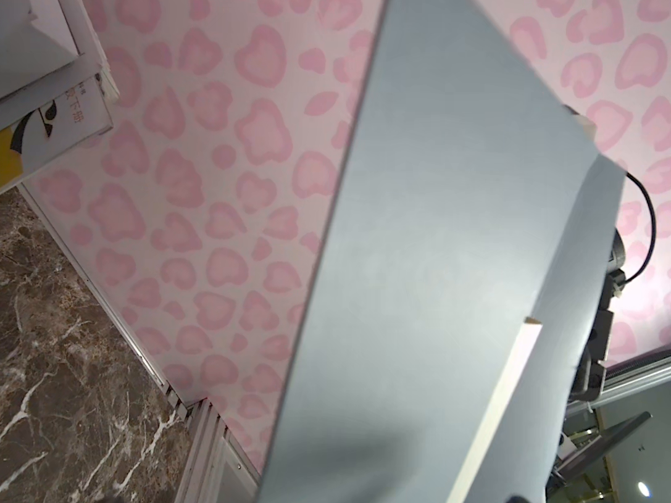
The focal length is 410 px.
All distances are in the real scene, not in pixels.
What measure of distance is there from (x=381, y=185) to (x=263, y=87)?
23.11 inches

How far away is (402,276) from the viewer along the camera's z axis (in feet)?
0.25

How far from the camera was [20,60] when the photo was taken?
0.24m

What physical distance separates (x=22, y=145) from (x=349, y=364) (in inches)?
12.27

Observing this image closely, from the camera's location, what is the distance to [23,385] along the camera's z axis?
41.5cm

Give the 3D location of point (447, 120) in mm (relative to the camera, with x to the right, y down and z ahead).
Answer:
(18, -20, 70)

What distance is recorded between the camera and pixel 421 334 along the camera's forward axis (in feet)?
0.28

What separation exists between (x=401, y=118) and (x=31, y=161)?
1.012 feet

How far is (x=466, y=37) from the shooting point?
0.221ft

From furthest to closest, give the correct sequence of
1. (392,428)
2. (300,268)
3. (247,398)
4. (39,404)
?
1. (247,398)
2. (300,268)
3. (39,404)
4. (392,428)

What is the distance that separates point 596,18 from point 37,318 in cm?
80.8

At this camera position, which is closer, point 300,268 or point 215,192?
point 215,192

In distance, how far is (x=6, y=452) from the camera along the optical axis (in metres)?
0.37

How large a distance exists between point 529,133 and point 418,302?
0.04 m

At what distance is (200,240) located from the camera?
0.67 metres

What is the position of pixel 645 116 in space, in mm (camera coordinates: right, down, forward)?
(458, -185, 657)

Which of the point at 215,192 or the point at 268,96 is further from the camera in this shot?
the point at 215,192

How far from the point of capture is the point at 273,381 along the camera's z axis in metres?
0.77

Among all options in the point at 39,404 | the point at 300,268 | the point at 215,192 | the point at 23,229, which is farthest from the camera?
the point at 300,268

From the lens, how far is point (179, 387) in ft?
2.47

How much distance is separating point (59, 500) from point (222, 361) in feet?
1.18

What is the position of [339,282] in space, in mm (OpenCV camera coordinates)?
(0, 5, 64)

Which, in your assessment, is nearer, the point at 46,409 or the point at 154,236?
the point at 46,409
